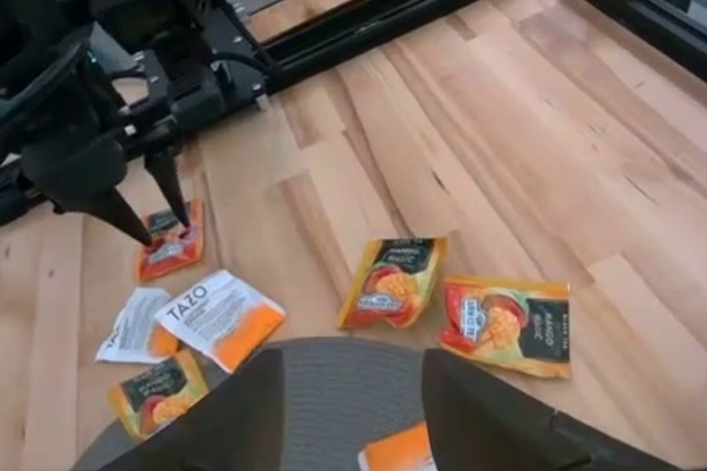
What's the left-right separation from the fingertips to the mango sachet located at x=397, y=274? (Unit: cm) Right 4.9 cm
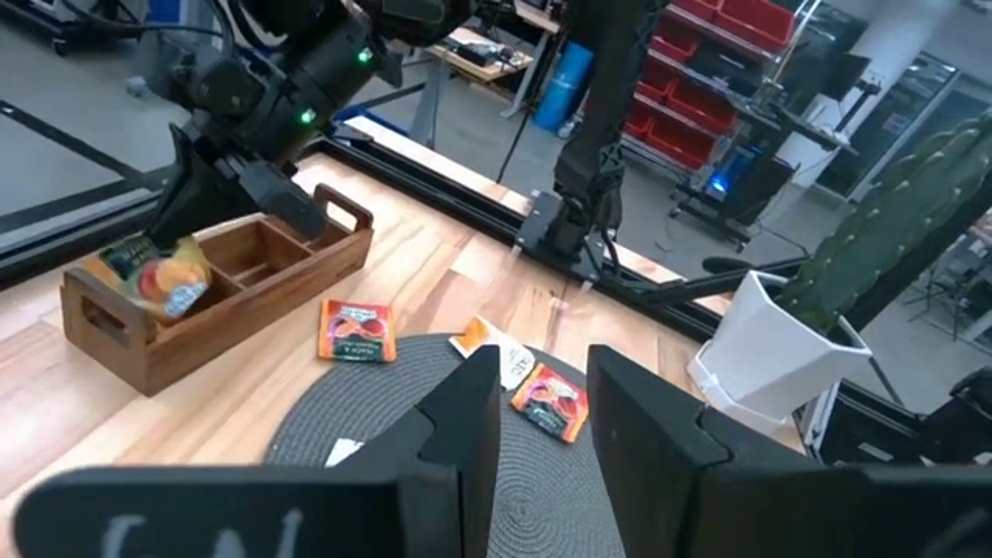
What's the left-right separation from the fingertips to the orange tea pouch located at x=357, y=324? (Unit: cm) Left 14.2 cm
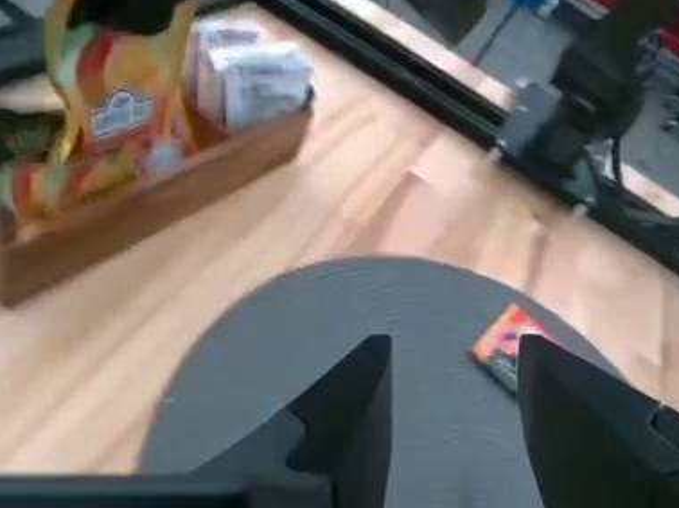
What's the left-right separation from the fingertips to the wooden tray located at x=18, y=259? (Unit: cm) Left 19.4 cm
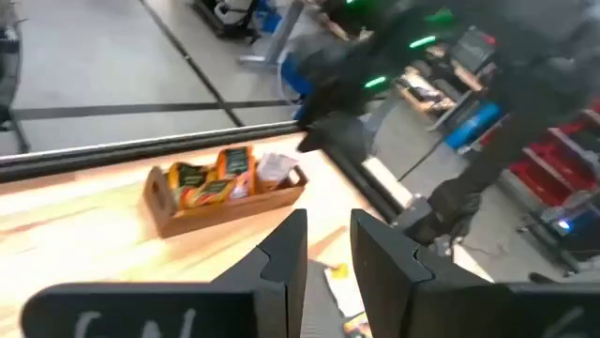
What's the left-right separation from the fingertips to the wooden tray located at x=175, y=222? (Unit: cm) Left 17.3 cm
